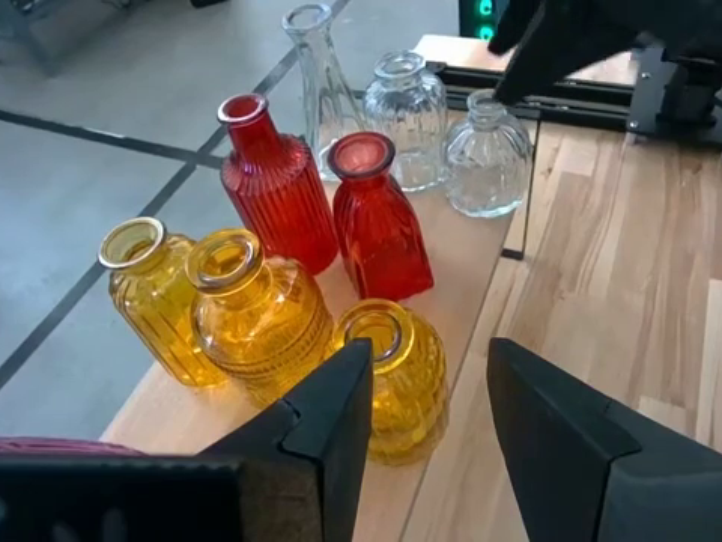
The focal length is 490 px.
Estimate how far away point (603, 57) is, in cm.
24.0
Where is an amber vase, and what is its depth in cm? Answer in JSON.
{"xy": [143, 253], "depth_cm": 24.3}
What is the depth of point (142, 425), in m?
0.303
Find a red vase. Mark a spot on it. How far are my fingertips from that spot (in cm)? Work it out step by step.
Where the fingertips would meet: at (437, 361), depth ≈ 11.0 cm
Red vase: at (271, 173), depth ≈ 28.9 cm
Forward = object depth - fingertip depth = 28.9 - 11.0 = 17.9 cm
Right of the fingertips ≈ -8.2 cm
Down from the fingertips ≈ -7.9 cm
Total distance = √(forward² + right² + down²) = √(17.9² + (-8.2)² + (-7.9)²) = 21.2 cm
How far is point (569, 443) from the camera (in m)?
0.069
